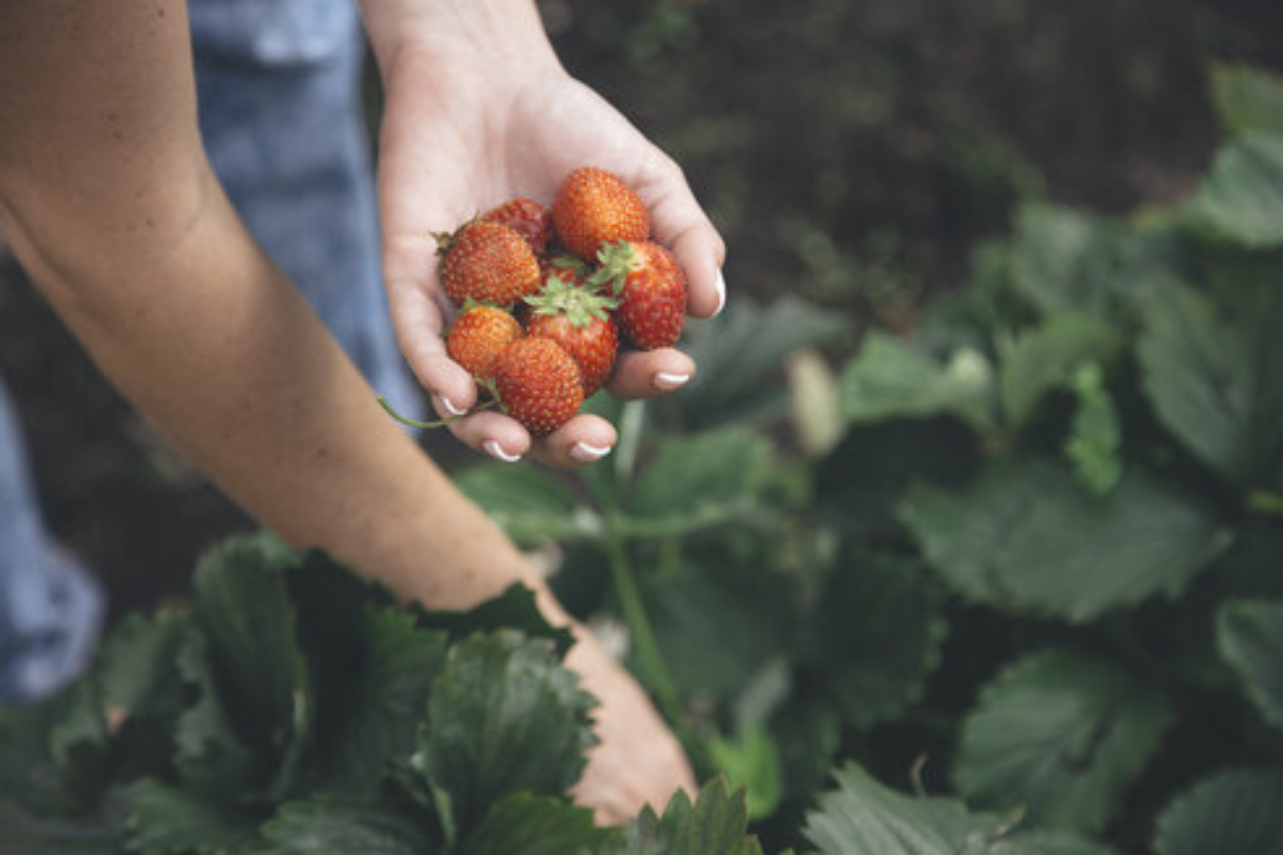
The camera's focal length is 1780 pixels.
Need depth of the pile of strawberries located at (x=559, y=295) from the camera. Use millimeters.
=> 559 mm
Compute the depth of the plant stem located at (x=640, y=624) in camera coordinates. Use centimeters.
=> 74.7 cm
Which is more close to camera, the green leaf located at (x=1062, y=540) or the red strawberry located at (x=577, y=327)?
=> the red strawberry
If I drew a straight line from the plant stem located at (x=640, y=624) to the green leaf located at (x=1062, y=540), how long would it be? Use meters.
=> 0.176 m
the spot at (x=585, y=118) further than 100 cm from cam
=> no
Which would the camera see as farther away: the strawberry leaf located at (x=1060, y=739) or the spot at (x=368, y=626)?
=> the strawberry leaf located at (x=1060, y=739)
